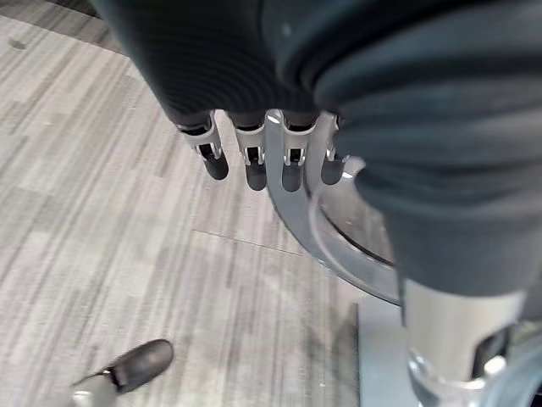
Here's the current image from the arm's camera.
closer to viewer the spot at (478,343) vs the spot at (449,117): spot at (449,117)
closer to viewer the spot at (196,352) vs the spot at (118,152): spot at (196,352)
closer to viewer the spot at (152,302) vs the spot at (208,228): spot at (152,302)
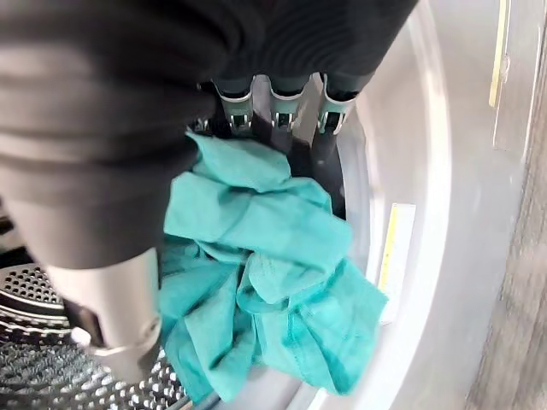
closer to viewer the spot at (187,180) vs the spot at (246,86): spot at (246,86)
